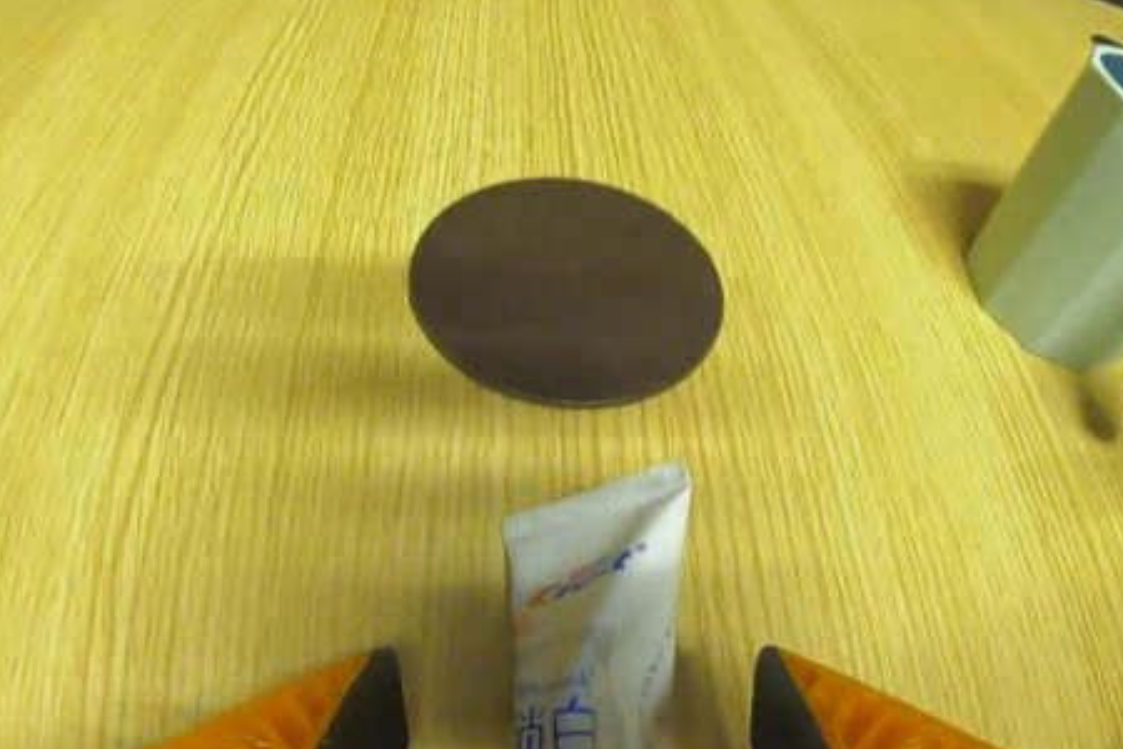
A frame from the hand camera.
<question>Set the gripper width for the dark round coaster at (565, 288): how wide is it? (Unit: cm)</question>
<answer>approximately 8.6 centimeters</answer>
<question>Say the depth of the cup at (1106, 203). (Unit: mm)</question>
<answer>approximately 189 millimeters</answer>
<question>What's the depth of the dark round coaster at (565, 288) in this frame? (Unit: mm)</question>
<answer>approximately 214 millimeters</answer>
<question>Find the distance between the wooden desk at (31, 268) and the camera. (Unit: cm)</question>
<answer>approximately 18.9 centimeters</answer>
